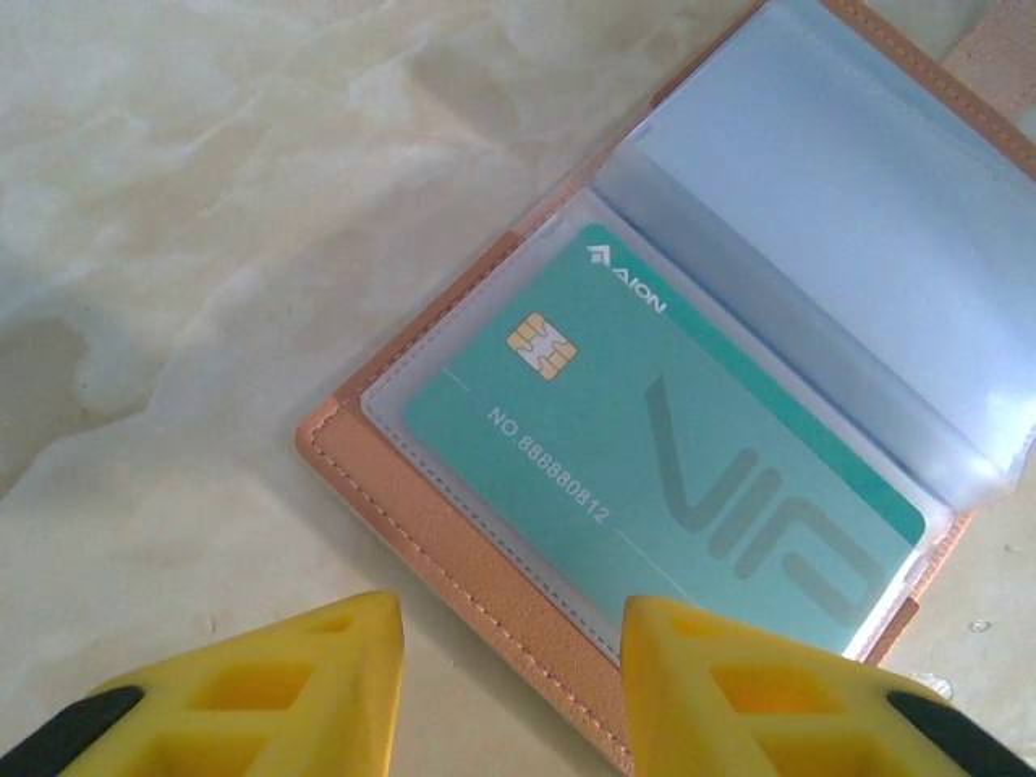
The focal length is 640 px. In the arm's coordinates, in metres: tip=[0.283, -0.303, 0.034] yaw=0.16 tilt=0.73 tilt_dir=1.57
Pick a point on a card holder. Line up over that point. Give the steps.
Card holder: pixel (815, 203)
Spot straight below the gripper: (501, 618)
Offset right in the picture ≈ 0.061 m
Offset up in the picture ≈ 0.079 m
Picture right, in the arm's axes = (cos(yaw), sin(yaw)) = (cos(0.16), sin(0.16)) = (0.987, 0.159)
Picture up, in the arm's axes = (-sin(yaw), cos(yaw)) = (-0.159, 0.987)
Move = offset right × picture right + offset up × picture up = 0.061 × (0.987, 0.159) + 0.079 × (-0.159, 0.987) = (0.048, 0.088) m
Target = tip + move = (0.283, -0.303) + (0.048, 0.088) = (0.331, -0.215) m
Length of the move = √(0.048² + 0.088²) = 0.100 m
Lined up before the move (within 0.02 m)? 0.100 ≥ 0.02, so no
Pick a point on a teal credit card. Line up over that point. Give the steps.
Teal credit card: pixel (606, 420)
Spot straight below the gripper: (501, 618)
Offset right in the picture ≈ 0.018 m
Offset up in the picture ≈ 0.034 m
Picture right, in the arm's axes = (cos(yaw), sin(yaw)) = (cos(0.16), sin(0.16)) = (0.987, 0.159)
Picture up, in the arm's axes = (-sin(yaw), cos(yaw)) = (-0.159, 0.987)
Move = offset right × picture right + offset up × picture up = 0.018 × (0.987, 0.159) + 0.034 × (-0.159, 0.987) = (0.012, 0.036) m
Target = tip + move = (0.283, -0.303) + (0.012, 0.036) = (0.295, -0.267) m
Length of the move = √(0.012² + 0.036²) = 0.038 m
Lined up before the move (within 0.02 m)? 0.038 ≥ 0.02, so no
